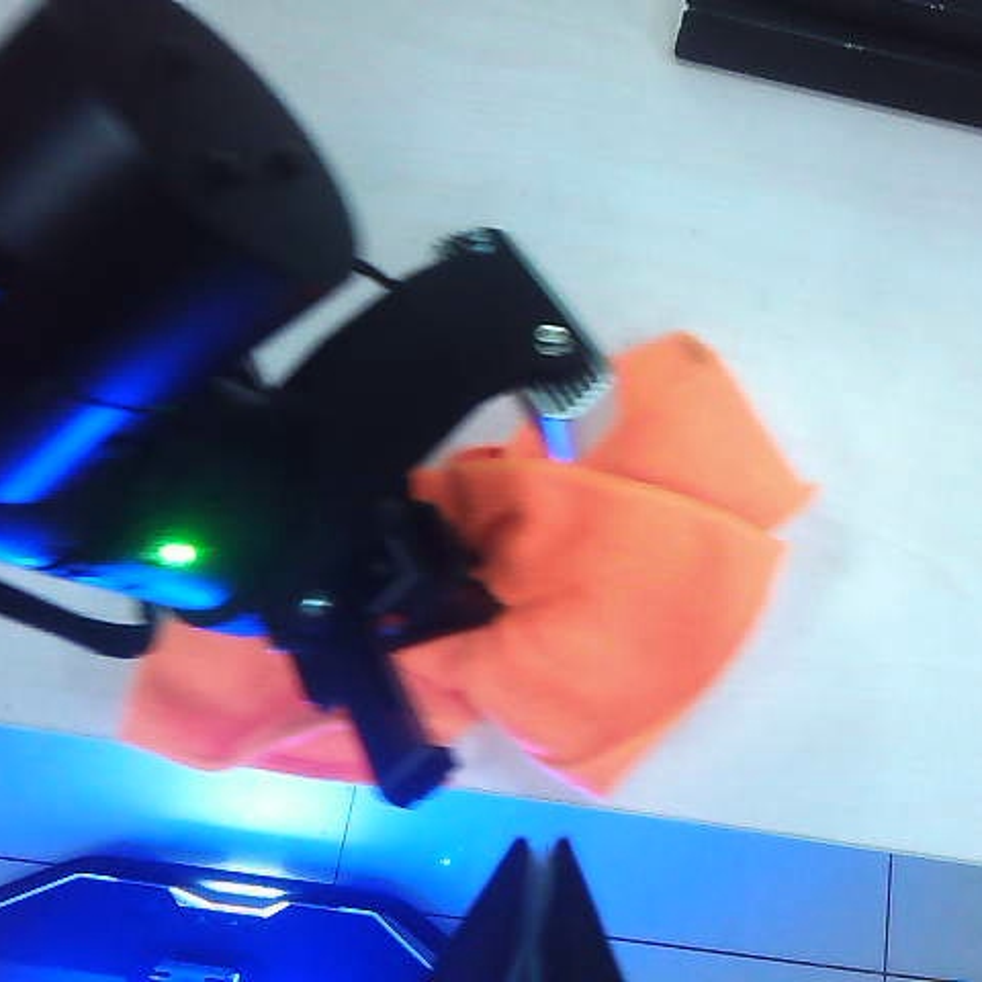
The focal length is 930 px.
**What distance along the pointing axis separates the jaws from the orange rag? Measure in cm. Roughly is fine. Format: JSON**
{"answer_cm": 20}

